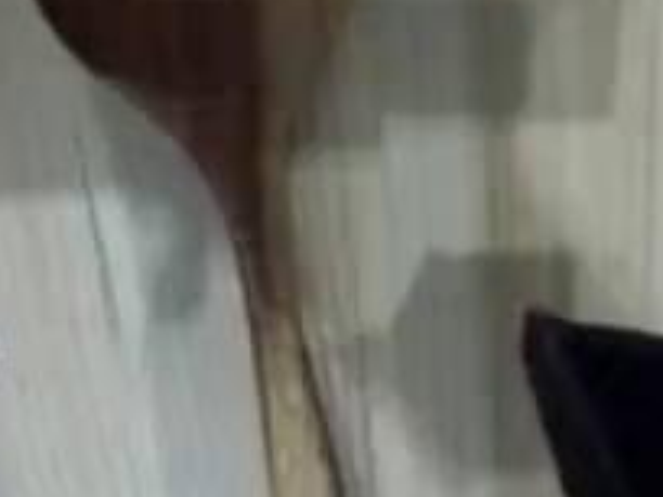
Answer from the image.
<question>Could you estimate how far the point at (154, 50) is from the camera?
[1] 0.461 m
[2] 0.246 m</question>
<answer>[2]</answer>
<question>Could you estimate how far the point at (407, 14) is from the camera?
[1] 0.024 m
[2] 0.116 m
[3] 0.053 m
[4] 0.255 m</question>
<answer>[4]</answer>
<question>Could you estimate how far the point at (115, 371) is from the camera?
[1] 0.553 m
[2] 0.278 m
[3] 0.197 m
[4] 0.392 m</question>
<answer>[2]</answer>
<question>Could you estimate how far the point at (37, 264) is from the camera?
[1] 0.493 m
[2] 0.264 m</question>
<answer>[2]</answer>
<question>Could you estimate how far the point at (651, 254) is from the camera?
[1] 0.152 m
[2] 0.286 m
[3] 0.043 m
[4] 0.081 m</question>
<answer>[2]</answer>
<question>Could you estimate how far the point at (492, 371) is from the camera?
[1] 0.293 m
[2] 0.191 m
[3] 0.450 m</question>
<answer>[1]</answer>
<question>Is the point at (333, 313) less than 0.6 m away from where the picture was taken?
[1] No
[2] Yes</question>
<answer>[2]</answer>
